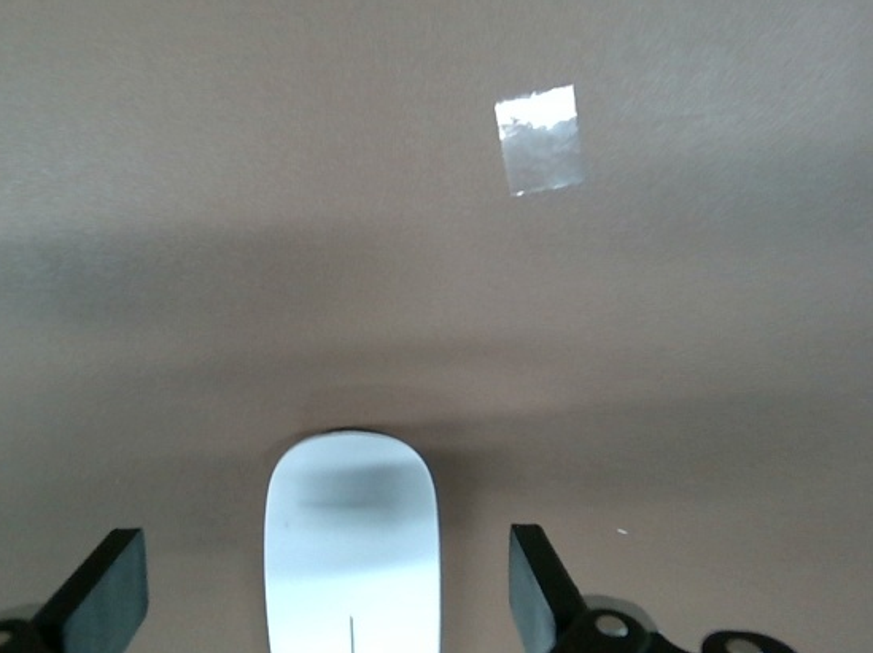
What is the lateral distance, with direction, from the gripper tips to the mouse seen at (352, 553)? 0.005 m right
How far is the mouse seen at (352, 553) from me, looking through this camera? roughly 0.205 m
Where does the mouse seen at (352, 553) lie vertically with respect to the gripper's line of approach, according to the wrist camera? 0.024 m down
